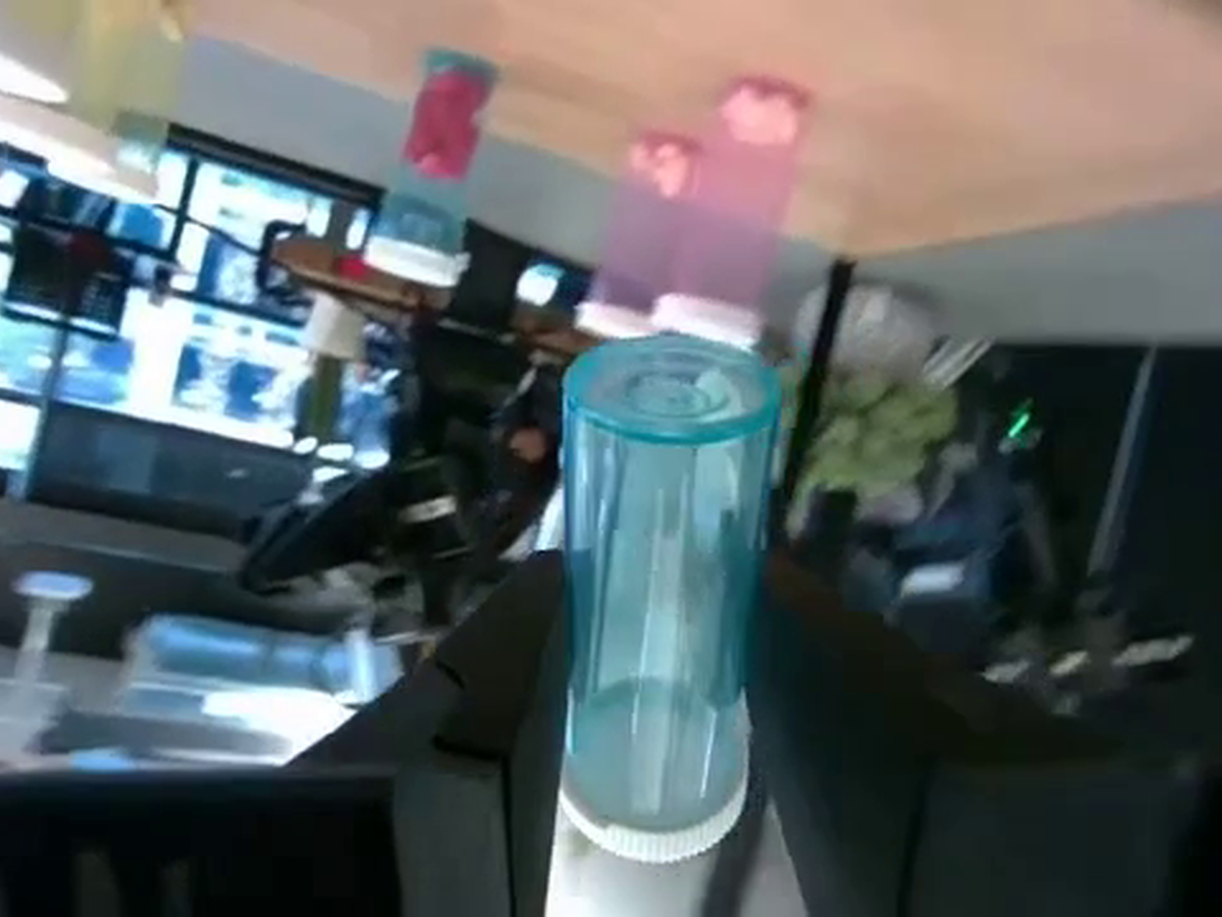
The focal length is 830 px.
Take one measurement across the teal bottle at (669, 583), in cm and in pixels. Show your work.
Actual size ~ 6.9 cm
Edges: (666, 862), (673, 335)
Size in pixels = sqrt((673 - 666)**2 + (862 - 335)**2) = 527 px
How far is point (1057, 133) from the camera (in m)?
0.19
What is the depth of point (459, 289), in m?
0.65
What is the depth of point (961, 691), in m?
0.07
